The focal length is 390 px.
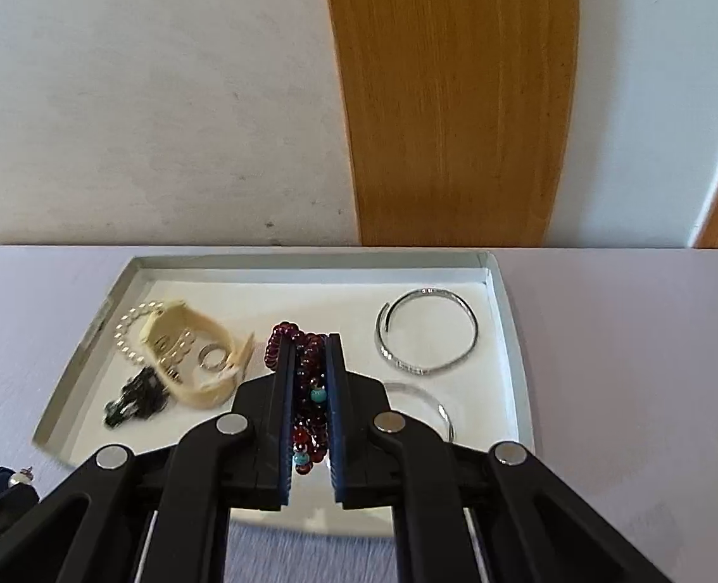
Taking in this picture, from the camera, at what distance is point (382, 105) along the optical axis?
0.24 metres

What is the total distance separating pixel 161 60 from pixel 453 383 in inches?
12.19

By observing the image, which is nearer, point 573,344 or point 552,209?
point 573,344

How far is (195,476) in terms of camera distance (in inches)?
2.43

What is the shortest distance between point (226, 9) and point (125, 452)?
0.875ft

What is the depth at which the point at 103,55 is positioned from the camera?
0.22 m

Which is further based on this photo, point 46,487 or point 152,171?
point 152,171

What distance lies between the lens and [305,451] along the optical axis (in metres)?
0.12

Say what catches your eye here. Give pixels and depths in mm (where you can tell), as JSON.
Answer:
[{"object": "dark red bead bracelet", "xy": [306, 382]}, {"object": "cream strap watch", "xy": [190, 344], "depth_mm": 262}, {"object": "shallow grey tray", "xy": [510, 344], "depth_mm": 229}, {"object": "table", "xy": [660, 375]}, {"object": "wooden panel", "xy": [449, 59], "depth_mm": 211}]

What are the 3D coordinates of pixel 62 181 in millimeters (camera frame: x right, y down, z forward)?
(-320, -113, 323)

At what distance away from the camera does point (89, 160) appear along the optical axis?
0.30 m

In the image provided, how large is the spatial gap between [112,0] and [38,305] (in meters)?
0.30

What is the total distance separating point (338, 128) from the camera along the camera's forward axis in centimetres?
26.9

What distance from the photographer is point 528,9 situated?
177mm

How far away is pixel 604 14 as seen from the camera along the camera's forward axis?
0.578 ft

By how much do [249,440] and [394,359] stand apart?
0.18 m

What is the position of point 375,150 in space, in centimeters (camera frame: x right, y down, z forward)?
(1.3, -9.9, 26.6)

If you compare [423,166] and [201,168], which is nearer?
[423,166]
